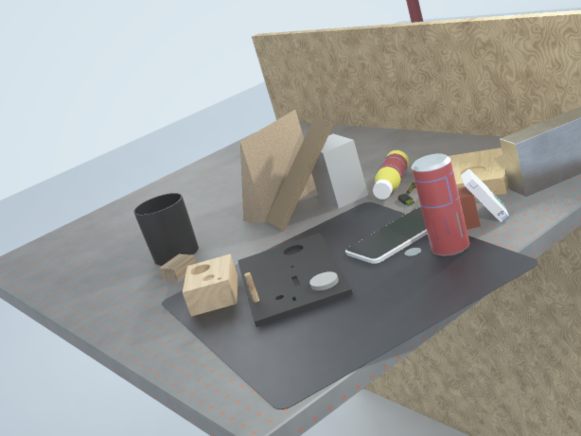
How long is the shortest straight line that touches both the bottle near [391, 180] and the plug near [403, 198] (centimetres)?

1.2 centimetres

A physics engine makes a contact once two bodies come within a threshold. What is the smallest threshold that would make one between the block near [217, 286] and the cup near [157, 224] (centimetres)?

12.9 centimetres

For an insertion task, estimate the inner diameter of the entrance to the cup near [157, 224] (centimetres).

8.1 centimetres

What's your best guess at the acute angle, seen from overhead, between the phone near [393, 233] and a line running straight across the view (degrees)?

35 degrees

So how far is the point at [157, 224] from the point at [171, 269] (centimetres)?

8.9 centimetres

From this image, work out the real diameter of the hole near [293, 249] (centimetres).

3.2 centimetres

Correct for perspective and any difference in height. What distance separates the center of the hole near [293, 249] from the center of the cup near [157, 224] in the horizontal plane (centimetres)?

24.9 centimetres

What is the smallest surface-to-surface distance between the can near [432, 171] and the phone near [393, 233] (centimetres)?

4.0 centimetres

